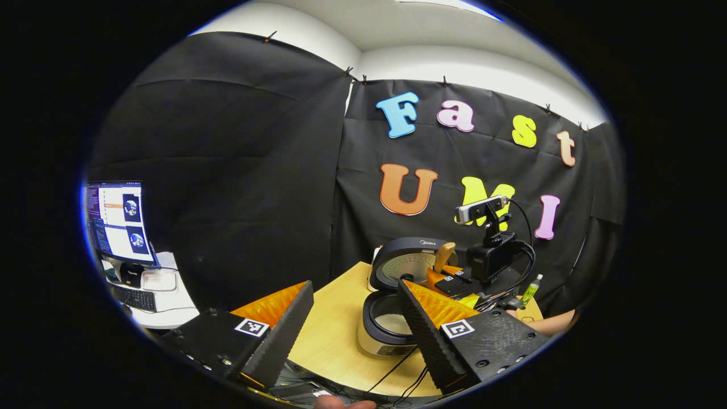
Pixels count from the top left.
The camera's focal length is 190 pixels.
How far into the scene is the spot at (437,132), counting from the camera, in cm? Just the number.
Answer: 86.2
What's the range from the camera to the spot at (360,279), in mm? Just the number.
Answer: 756
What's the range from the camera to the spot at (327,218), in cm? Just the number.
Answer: 104.8
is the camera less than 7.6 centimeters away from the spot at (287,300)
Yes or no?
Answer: no
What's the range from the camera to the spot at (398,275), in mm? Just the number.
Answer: 468
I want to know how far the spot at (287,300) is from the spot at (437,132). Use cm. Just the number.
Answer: 104.6
